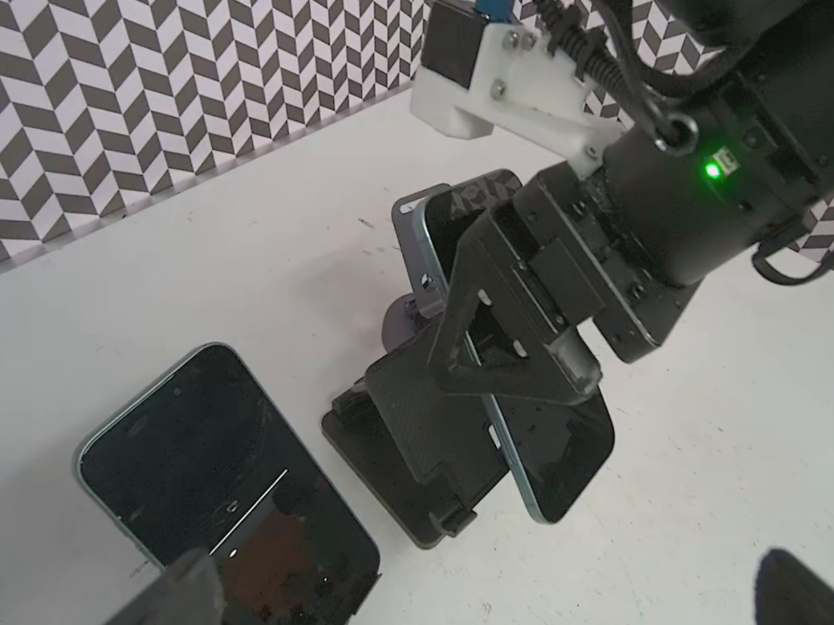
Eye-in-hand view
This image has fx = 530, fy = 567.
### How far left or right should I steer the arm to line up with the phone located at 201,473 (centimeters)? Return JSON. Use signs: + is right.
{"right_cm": -11.3}

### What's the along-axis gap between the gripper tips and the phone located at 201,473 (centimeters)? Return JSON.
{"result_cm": 10.7}

